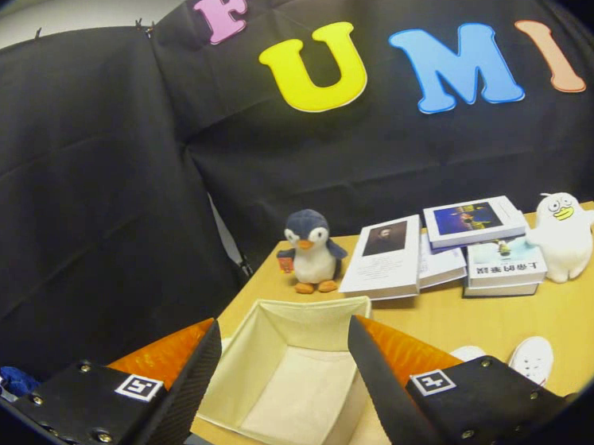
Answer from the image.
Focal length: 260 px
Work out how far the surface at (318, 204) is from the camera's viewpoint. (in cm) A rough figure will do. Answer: Somewhere near 97 cm.
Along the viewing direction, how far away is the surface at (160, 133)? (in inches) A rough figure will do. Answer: It's roughly 35 in from the lens.
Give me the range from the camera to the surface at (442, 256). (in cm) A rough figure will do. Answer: Its depth is about 51 cm.
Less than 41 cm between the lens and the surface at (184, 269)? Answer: no
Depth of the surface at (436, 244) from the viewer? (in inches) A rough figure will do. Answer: Depth: 21 in.
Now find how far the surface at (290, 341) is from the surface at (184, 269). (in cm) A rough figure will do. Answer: Estimated: 66 cm.
